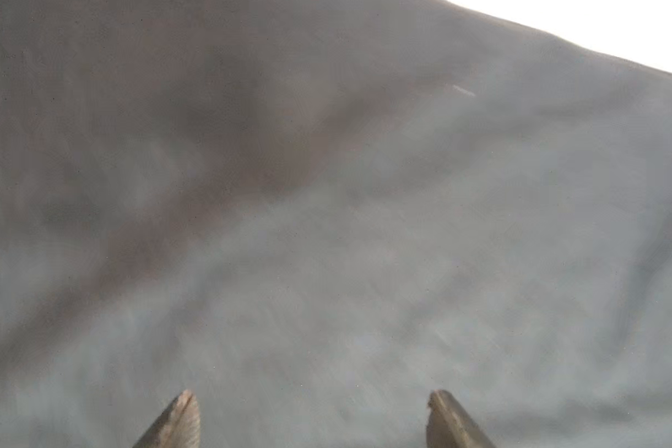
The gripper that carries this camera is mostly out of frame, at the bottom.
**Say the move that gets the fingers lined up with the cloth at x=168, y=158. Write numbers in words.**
Left: two inches, then up: two inches.

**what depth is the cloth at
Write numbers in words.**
Five inches.

